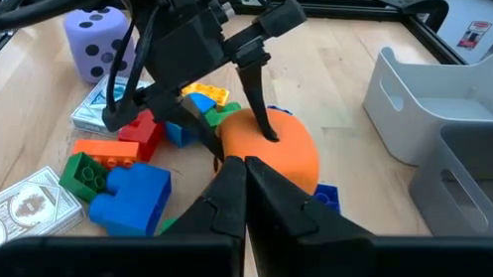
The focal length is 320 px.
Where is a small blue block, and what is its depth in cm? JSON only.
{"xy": [126, 209], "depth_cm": 27.6}
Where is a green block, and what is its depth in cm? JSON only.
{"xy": [82, 180], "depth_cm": 29.3}
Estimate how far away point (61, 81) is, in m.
0.444
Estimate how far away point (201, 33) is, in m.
0.217
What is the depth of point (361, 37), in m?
0.591
